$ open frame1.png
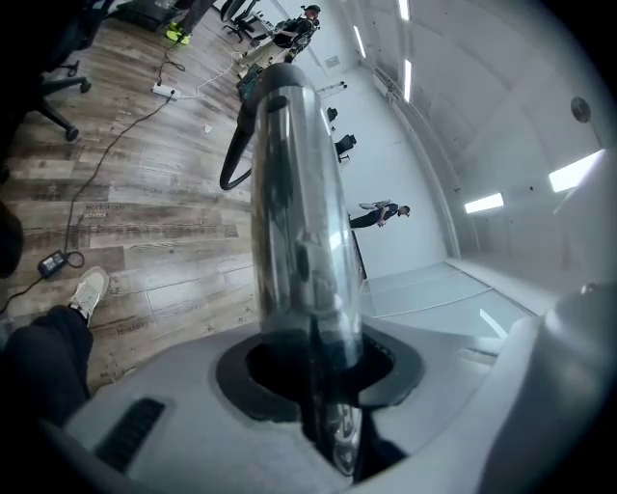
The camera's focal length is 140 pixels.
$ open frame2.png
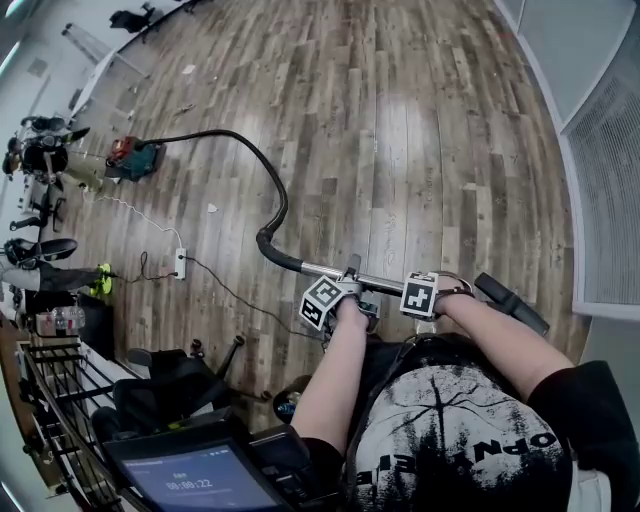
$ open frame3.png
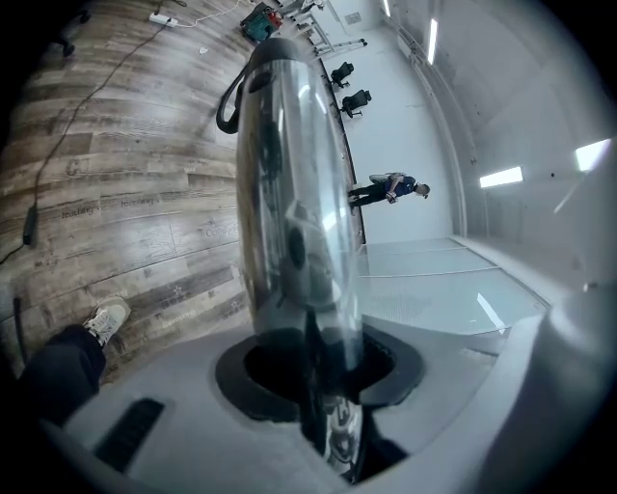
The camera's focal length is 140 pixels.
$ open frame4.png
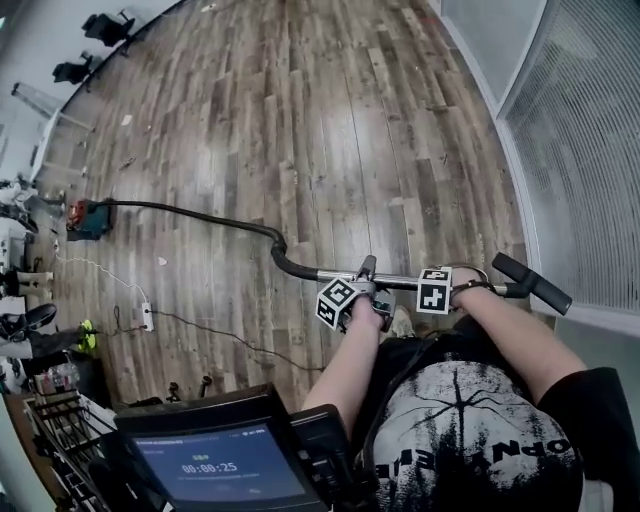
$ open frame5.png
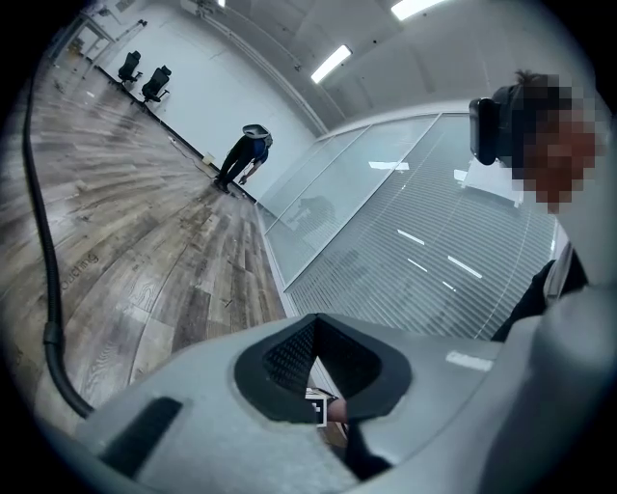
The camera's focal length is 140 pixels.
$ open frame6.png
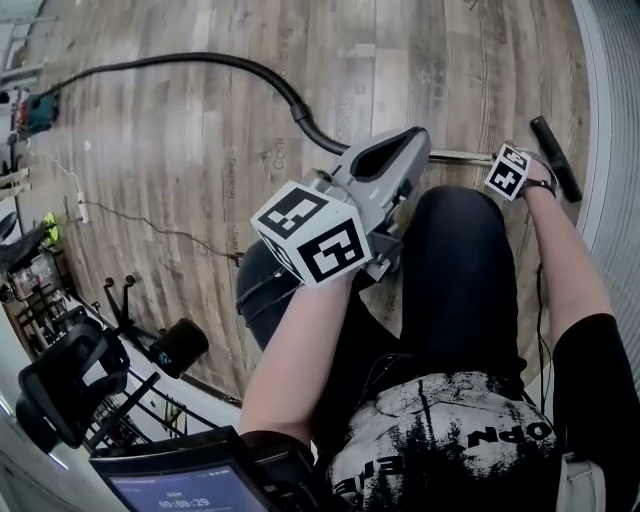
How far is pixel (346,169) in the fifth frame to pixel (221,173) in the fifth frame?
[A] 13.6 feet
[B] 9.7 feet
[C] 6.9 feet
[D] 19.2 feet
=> C
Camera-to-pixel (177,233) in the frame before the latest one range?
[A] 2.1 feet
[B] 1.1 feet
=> A
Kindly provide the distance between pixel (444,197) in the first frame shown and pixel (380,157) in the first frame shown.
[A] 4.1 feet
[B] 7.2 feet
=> B
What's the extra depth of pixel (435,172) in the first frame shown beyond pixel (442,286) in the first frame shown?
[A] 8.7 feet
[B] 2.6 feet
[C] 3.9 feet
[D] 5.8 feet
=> B
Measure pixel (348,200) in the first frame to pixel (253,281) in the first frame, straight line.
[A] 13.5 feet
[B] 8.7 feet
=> A
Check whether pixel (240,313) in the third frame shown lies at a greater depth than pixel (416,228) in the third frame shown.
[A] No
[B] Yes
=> A
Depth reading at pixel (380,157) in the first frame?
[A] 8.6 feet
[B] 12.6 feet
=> B
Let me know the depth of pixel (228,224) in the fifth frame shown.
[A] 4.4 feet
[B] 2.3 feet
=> A
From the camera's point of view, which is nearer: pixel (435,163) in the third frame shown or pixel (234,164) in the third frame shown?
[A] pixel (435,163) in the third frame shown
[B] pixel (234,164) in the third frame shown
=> B
